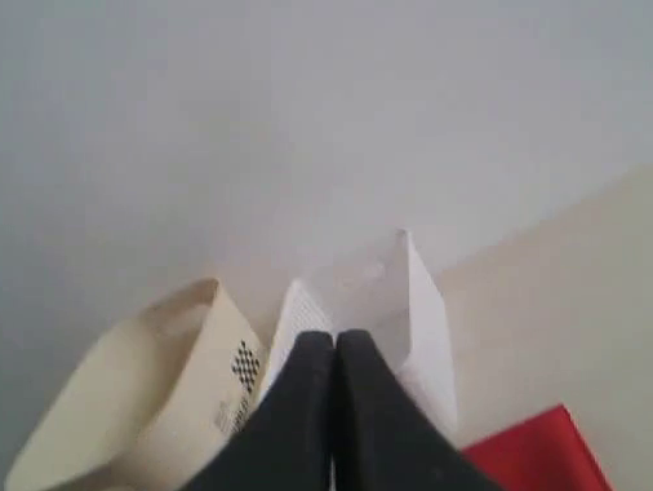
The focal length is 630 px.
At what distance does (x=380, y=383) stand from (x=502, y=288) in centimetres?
54.9

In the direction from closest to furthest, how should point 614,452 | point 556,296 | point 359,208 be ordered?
point 614,452, point 556,296, point 359,208

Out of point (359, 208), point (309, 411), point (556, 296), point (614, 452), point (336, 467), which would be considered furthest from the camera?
point (359, 208)

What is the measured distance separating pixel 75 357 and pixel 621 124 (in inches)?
25.45

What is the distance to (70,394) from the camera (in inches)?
25.57

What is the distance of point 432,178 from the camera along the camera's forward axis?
0.653m

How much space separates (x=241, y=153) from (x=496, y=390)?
1.069ft

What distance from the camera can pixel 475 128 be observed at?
2.059ft

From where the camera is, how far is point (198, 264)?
69.8cm

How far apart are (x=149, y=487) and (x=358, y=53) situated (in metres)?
0.410

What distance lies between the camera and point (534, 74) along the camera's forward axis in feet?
1.978

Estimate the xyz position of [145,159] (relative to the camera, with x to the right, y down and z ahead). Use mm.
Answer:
(-183, -87, 640)

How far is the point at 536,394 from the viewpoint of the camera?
49.8 cm

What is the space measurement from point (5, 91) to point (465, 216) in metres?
0.473

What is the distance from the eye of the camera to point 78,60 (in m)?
0.591

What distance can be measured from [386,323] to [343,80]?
25.8cm

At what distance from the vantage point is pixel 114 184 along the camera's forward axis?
652 millimetres

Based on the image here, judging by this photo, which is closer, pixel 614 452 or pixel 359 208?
pixel 614 452

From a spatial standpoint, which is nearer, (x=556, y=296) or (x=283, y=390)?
(x=283, y=390)

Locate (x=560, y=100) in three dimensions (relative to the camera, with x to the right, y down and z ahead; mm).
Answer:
(229, -142, 615)

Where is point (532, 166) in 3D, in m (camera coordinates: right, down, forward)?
(0.211, -0.081, 0.647)

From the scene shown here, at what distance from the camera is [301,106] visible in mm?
615
